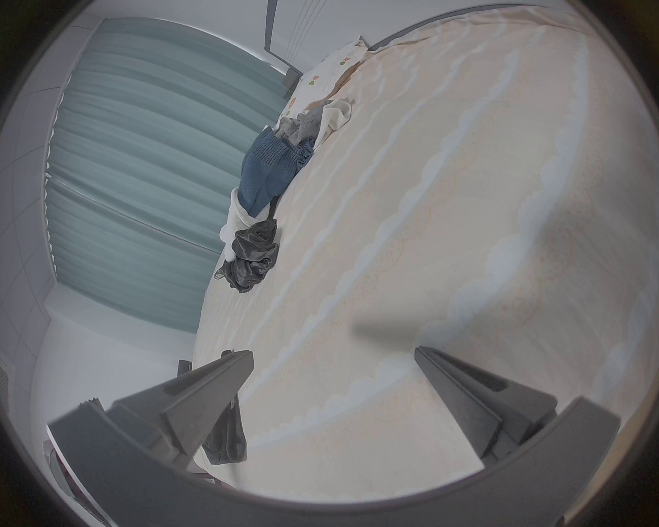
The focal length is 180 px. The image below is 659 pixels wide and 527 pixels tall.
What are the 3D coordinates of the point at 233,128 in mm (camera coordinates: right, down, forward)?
(-754, -1072, 1088)

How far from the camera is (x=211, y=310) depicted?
0.807 metres

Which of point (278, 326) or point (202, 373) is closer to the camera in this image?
point (202, 373)

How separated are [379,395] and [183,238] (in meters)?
2.023

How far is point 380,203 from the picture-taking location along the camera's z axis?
0.481ft

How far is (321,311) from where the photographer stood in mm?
161

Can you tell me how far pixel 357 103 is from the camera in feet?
0.893

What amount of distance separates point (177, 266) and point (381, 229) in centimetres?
222.1

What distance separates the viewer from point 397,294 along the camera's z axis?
0.358ft

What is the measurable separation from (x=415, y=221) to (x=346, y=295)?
78 millimetres

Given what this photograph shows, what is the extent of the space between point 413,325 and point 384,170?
0.459 ft

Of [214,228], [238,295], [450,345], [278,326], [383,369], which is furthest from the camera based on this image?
[214,228]

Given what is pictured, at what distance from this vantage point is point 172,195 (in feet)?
3.901

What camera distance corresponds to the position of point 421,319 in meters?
0.091

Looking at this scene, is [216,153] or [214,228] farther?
[214,228]

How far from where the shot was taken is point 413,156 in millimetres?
131

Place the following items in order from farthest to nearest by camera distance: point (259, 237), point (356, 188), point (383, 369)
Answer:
point (259, 237) > point (356, 188) > point (383, 369)

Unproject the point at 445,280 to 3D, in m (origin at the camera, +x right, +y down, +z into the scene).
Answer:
(0.064, 0.009, 0.087)

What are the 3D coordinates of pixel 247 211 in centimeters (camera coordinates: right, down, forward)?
(-18.2, -11.7, 36.7)

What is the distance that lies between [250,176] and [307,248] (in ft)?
0.844

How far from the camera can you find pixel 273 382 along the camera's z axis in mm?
183

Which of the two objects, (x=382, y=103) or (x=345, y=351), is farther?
(x=382, y=103)

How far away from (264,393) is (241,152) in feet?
5.340
